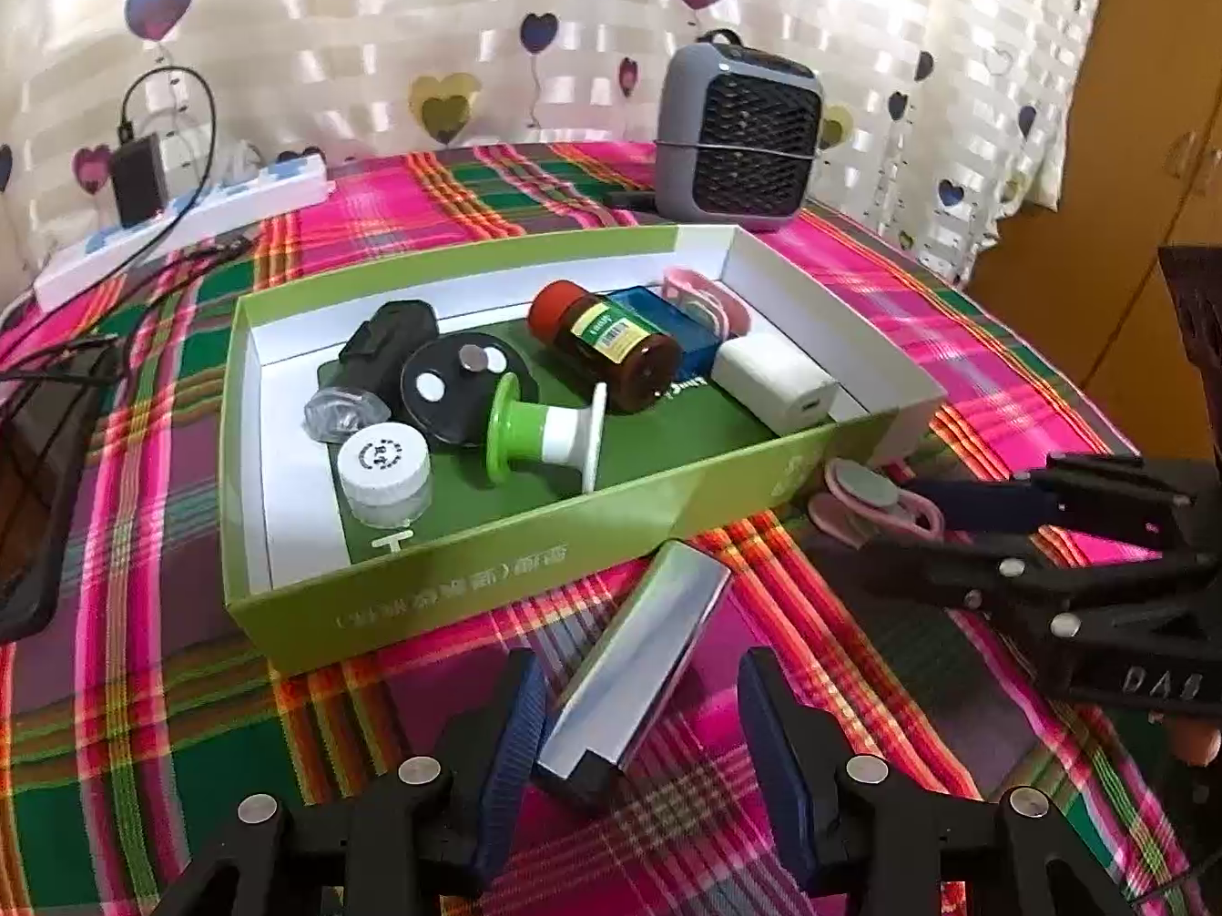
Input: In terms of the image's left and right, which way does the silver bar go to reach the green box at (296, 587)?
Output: Left
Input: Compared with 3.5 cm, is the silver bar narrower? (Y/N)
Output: Y
